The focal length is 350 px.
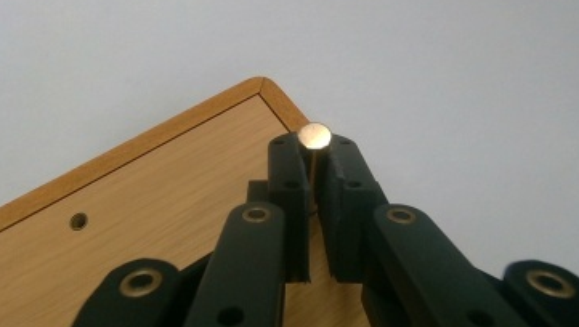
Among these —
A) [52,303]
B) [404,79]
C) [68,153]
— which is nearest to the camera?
[52,303]

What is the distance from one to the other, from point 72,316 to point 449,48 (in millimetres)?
209

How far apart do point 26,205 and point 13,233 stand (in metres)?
0.012

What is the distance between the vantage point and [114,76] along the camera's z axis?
6.98 inches

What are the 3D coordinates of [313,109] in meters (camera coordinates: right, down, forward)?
(0.011, -0.026, 0.168)

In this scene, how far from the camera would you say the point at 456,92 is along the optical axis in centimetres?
17.2

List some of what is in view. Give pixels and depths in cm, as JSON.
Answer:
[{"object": "wooden board", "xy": [106, 244], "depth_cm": 13.3}]

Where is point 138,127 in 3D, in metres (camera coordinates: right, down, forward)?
(-0.071, -0.017, 0.162)

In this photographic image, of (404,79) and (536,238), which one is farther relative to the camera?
(404,79)

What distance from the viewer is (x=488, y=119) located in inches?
6.48

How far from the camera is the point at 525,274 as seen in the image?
62 mm

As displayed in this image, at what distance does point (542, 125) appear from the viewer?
16.3 cm

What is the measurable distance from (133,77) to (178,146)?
5.2 cm

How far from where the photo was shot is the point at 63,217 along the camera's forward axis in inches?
5.41

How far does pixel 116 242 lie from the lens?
5.24 inches

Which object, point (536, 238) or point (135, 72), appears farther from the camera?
point (135, 72)

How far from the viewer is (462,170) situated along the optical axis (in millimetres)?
152

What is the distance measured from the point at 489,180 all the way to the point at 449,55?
0.240ft
